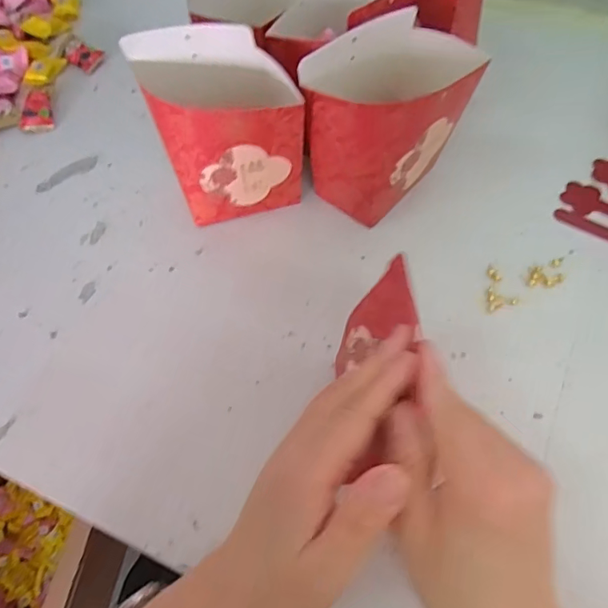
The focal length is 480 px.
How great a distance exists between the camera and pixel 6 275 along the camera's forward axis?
0.44m

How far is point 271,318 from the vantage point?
40.8 centimetres

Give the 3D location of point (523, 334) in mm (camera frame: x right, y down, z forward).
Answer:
(175, 25, 385)

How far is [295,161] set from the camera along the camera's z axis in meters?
0.40

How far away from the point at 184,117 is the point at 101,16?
394mm

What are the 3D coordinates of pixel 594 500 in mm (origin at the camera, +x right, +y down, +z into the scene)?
(201, 136, 333)

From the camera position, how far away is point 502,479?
204mm

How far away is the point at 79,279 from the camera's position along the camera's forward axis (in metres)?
0.43

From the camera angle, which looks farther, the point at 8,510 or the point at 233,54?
the point at 8,510

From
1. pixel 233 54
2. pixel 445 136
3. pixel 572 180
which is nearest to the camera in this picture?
pixel 233 54

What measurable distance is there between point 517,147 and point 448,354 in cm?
24.0

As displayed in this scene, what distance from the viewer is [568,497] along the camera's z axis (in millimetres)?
336

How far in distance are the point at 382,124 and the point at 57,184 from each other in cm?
33.8

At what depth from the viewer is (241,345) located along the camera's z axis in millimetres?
397

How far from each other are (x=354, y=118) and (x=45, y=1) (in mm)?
513

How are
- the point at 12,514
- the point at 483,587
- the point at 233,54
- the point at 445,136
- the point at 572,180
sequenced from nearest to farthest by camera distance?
the point at 483,587
the point at 233,54
the point at 445,136
the point at 572,180
the point at 12,514

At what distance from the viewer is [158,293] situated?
0.42 m

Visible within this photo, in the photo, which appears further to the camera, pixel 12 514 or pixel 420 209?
pixel 12 514

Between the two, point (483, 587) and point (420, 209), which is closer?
point (483, 587)

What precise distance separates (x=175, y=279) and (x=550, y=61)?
44.8 cm

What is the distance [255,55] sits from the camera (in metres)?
0.36

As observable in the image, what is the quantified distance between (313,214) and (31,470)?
1.023 ft

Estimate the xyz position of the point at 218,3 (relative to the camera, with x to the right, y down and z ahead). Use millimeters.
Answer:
(-74, -261, 419)
